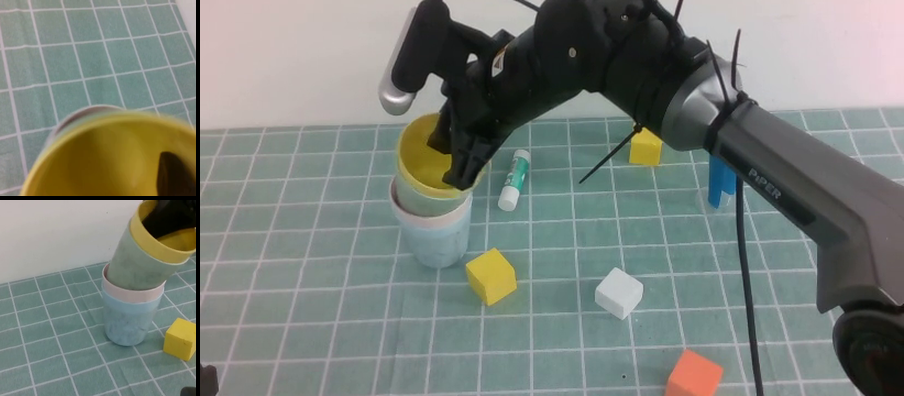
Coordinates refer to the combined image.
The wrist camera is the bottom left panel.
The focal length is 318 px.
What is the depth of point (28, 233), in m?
0.554
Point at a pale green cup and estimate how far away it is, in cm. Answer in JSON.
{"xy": [133, 263], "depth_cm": 34.1}
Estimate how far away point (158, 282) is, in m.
0.361
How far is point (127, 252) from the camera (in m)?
0.341
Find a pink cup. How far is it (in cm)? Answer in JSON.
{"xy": [130, 294], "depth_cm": 37.6}
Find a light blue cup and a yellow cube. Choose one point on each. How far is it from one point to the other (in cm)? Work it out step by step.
Light blue cup: pixel (127, 326), depth ≈ 41.5 cm
Yellow cube: pixel (183, 337), depth ≈ 40.2 cm
Difference across the image ≈ 6.9 cm
Depth difference = 41.5 - 40.2 = 1.3 cm
Distance = sqrt(difference across the image^2 + depth difference^2) = sqrt(6.9^2 + 1.3^2) = 7.0 cm
